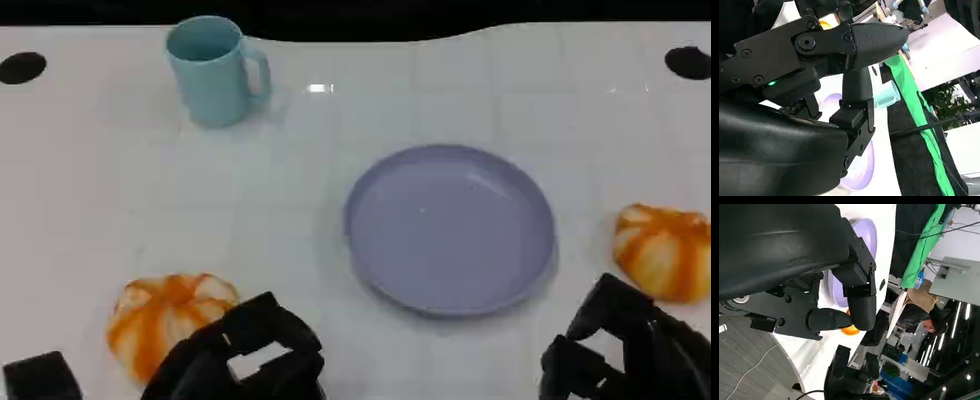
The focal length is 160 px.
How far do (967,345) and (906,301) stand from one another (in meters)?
3.671

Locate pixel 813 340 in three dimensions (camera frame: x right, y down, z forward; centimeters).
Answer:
(-8.4, 8.4, 34.9)

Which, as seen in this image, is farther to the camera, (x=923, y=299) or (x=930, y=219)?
(x=923, y=299)

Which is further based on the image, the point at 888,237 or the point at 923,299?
the point at 923,299

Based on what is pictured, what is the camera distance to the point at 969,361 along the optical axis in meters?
3.553

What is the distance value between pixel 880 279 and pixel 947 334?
480.5 cm

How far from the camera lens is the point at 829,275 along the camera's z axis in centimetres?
29.0

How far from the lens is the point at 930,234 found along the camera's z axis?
0.784 meters

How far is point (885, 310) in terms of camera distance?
4.331 ft

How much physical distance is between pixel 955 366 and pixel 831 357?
4.397m

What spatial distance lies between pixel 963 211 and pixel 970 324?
3465 millimetres

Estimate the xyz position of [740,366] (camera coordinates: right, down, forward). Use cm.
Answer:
(-71.0, 40.8, 101.3)

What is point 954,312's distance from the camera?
4.628m

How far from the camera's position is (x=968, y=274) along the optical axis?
1.286 m

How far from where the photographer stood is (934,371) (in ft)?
14.480

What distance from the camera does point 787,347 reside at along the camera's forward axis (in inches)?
10.93

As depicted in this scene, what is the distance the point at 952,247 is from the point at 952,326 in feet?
11.213

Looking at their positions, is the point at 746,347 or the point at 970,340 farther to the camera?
the point at 970,340

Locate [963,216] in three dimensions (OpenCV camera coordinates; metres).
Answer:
(1.169, -0.901, 1.653)

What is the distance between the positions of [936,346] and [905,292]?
419.7cm

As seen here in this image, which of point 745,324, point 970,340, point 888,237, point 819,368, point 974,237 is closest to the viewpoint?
point 819,368

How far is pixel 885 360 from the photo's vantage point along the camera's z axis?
192.11 inches

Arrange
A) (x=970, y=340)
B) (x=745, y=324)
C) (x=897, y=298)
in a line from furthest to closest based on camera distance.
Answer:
1. (x=970, y=340)
2. (x=897, y=298)
3. (x=745, y=324)
